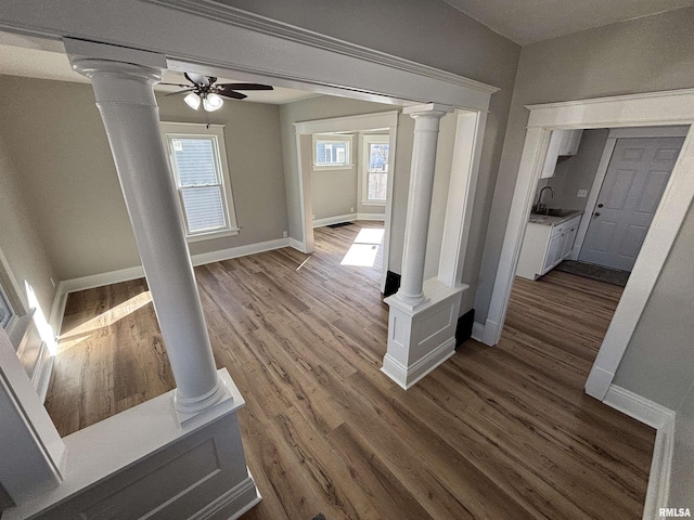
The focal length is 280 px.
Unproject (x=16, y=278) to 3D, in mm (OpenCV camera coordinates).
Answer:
(-2715, 156, 2287)

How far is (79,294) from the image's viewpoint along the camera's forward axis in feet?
12.0

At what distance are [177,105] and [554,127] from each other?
14.5 feet

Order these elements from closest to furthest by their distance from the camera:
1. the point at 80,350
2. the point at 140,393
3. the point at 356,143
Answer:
the point at 140,393, the point at 80,350, the point at 356,143

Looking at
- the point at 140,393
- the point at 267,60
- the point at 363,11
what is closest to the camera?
the point at 267,60

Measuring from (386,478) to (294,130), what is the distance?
4.61 metres

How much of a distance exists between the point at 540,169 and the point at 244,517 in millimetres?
3017

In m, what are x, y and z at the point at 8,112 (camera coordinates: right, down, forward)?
(-3.56, -1.55, 2.92)

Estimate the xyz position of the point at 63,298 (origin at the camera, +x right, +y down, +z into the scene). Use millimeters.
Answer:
(-3537, 480, 3469)

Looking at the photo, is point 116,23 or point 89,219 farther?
point 89,219

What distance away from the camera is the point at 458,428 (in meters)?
1.95

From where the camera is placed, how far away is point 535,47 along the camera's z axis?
6.61 feet

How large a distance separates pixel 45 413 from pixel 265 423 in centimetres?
128

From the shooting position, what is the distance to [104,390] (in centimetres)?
225

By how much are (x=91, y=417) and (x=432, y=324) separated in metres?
2.67

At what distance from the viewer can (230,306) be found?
11.4ft

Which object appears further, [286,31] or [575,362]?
[575,362]

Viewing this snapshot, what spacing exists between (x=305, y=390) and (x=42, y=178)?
3.89 meters

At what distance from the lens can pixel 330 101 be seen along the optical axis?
149 inches

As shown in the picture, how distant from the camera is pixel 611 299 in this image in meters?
3.64

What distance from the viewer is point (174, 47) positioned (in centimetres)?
83

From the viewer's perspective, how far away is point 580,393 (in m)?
2.24

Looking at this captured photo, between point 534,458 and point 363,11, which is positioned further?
point 534,458
